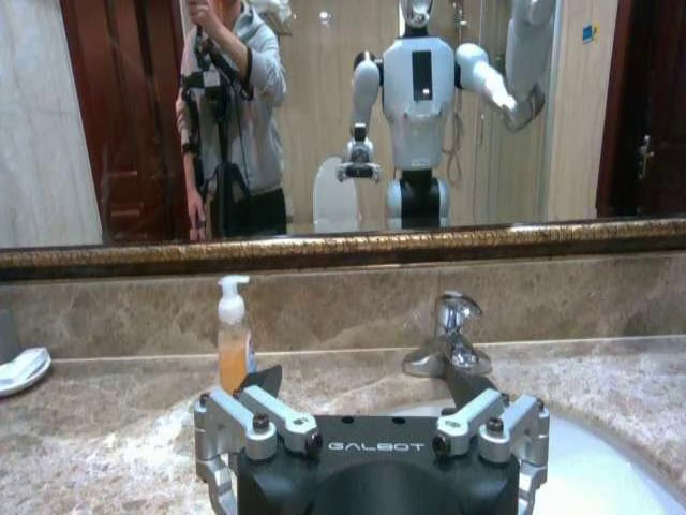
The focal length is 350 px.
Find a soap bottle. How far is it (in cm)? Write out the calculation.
Position in the image: (234, 338)
Endpoints: (218, 335), (250, 333)
Apparent size = √((250 − 218)² + (335 − 333)²) = 32 px
Actual size ≈ 4.4 cm
Distance = focal length × actual size ÷ apparent size = 350 × 4.4 ÷ 32 = 48.1 cm
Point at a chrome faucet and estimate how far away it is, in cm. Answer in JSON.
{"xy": [448, 349], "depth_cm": 50.3}
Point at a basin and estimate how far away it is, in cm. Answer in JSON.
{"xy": [596, 476], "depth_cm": 36.8}
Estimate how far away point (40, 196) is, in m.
0.88
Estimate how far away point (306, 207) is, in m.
2.72
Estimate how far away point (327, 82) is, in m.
2.58
